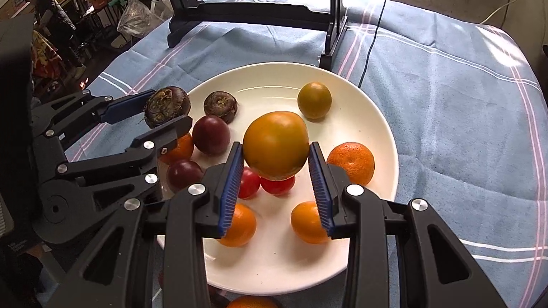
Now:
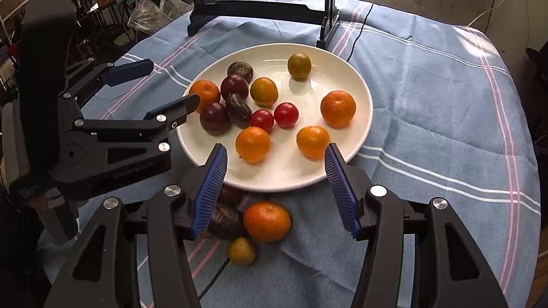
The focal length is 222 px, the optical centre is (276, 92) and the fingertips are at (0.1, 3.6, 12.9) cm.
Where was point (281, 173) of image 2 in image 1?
[270, 258]
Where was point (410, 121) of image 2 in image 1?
[440, 170]
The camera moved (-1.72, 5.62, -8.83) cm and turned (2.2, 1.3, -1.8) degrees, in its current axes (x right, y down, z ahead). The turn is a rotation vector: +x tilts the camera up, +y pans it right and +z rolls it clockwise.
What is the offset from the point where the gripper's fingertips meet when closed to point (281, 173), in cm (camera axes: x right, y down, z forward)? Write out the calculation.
Same point in image 1: (270, 258)
Lens distortion: too large to triangulate
Depth by eye ≈ 22.9 cm
Right of the camera ≈ 0.5 cm
Down from the camera ≈ 8.8 cm
From the fingertips = (right, down, depth) − fingertips = (0.5, 8.8, 22.9) − (0.1, 3.6, 12.9) = (0.4, 5.2, 10.0) cm
Between the fingers? no
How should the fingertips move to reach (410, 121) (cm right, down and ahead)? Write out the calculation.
Same point in image 1: (440, 170)
Lens distortion: too large to triangulate
Depth by eye ≈ 26.9 cm
Right of the camera ≈ 18.8 cm
Down from the camera ≈ 4.1 cm
From the fingertips = (right, down, depth) − fingertips = (18.8, 4.1, 26.9) − (0.1, 3.6, 12.9) = (18.7, 0.5, 14.0) cm
Between the fingers? no
